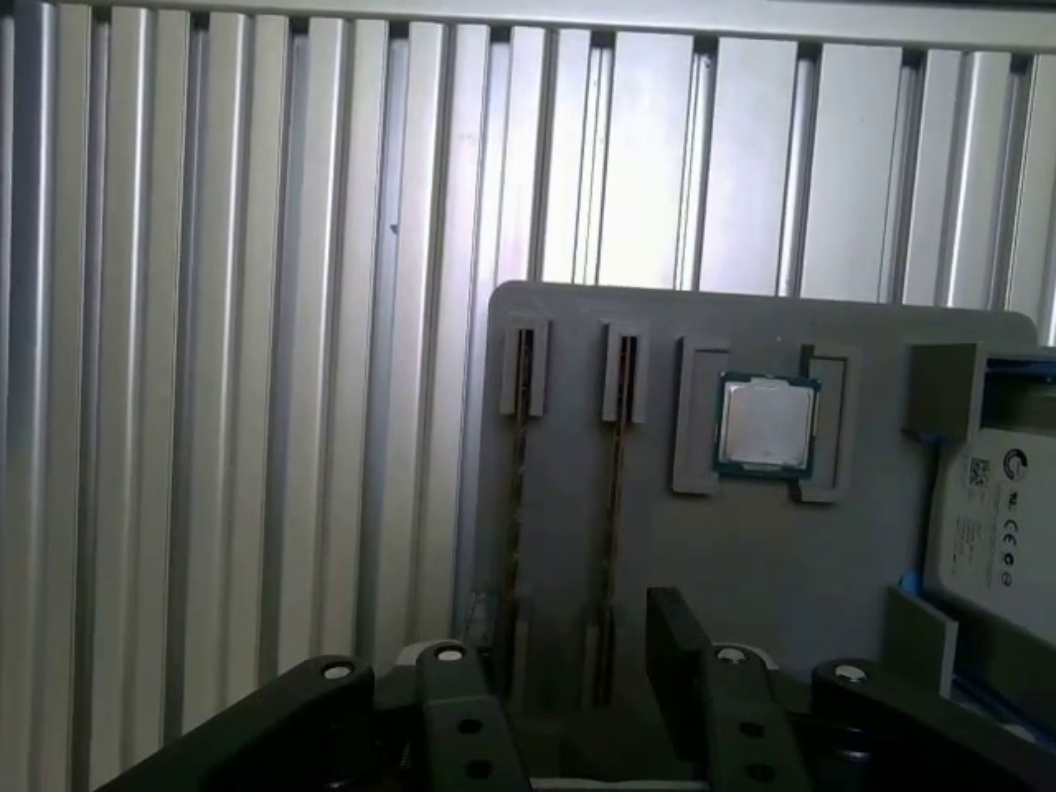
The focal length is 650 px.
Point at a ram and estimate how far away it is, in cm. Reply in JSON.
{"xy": [614, 477], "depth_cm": 24.8}
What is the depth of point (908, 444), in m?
0.243
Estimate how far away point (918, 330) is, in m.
0.240
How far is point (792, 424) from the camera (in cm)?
23.4
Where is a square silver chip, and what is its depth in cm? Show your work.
Position in the image: (764, 424)
Edges: (764, 478), (770, 377)
Apparent size = √((770 - 764)² + (478 - 377)²) = 101 px
True size ≈ 3.7 cm
Depth = focal length × true size / apparent size = 650 × 3.7 / 101 = 23.8 cm
